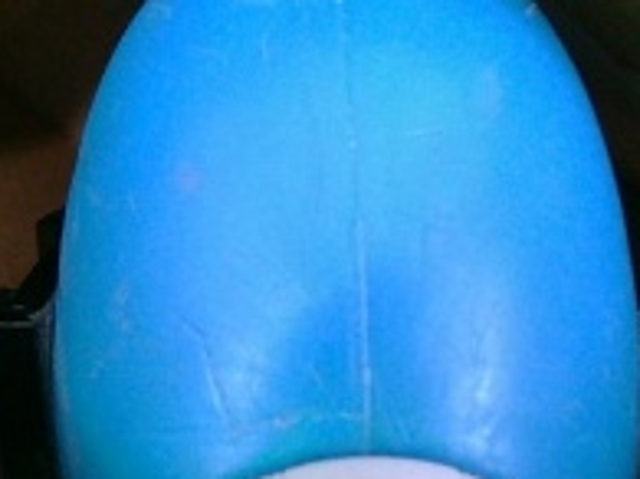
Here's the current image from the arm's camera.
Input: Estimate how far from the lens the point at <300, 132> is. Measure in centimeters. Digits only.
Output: 7.6
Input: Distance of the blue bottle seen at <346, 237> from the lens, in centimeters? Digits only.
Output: 7.3
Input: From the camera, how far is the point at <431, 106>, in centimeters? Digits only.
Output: 7.8
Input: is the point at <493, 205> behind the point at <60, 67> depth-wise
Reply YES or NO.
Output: NO
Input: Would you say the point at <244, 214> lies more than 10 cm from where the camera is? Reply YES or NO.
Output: NO
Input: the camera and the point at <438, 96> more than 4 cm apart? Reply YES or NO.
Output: YES
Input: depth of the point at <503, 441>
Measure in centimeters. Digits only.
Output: 7.1
